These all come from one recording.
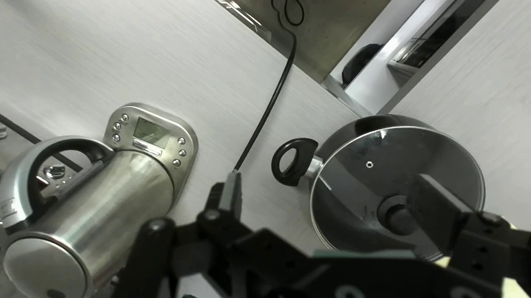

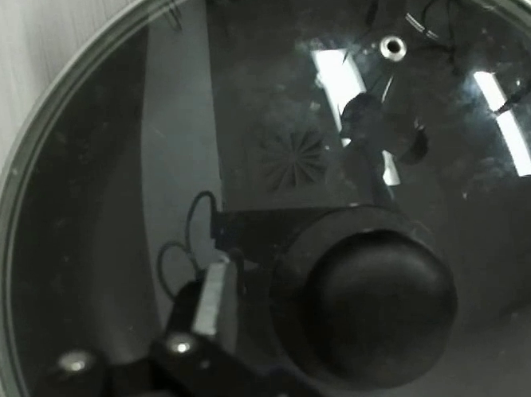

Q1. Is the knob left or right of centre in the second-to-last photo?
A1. left

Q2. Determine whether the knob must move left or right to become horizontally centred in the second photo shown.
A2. left

